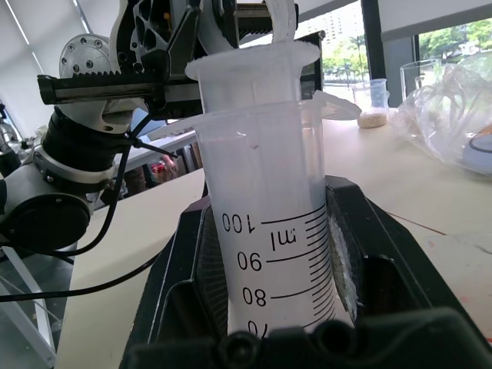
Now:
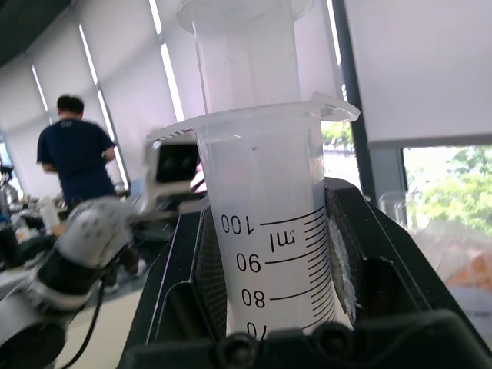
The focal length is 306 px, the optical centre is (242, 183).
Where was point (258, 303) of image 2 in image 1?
moved
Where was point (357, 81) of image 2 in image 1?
out of view
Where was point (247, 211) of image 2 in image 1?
moved
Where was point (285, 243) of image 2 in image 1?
moved
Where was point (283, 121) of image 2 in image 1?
moved
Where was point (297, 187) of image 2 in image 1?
moved
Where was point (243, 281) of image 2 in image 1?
moved
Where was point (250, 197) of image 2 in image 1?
moved
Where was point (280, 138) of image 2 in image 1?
moved
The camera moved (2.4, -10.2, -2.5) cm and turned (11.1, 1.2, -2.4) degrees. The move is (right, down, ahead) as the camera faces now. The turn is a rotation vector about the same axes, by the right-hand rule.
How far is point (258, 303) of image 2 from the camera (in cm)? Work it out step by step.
Match in image 1: it moved, so can't triangulate
Depth ≈ 8.3 cm
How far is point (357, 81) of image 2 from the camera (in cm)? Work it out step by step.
Match in image 1: out of view, so can't triangulate
Depth ≈ 100.7 cm
